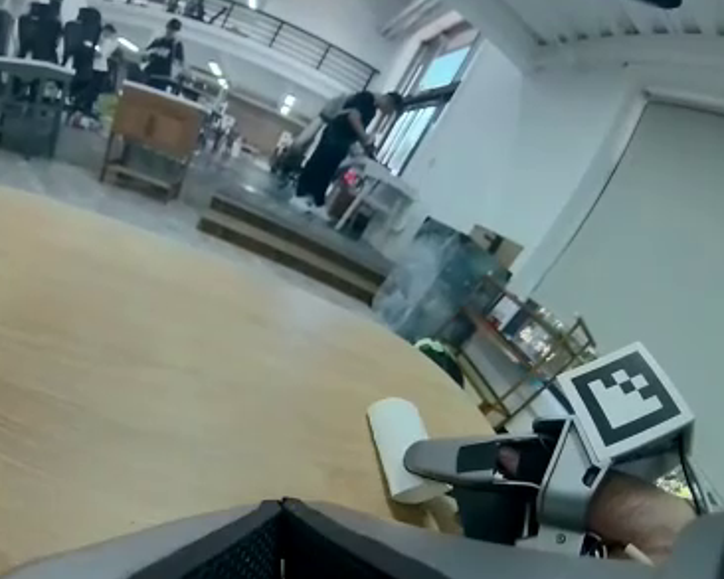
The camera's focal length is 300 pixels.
The spot at pixel (210, 368) is at a depth of 0.214 m.
Of the spot at pixel (307, 194) and the spot at pixel (14, 352), the one farther from the camera is the spot at pixel (307, 194).
Along the optical axis, the spot at pixel (515, 358) lies beyond the spot at pixel (167, 453) by 1.602 m.
In camera coordinates, the spot at pixel (165, 263) has a depth of 0.315 m.
The distance of the spot at pixel (40, 305) from the spot at pixel (165, 263) is about 0.169 m.
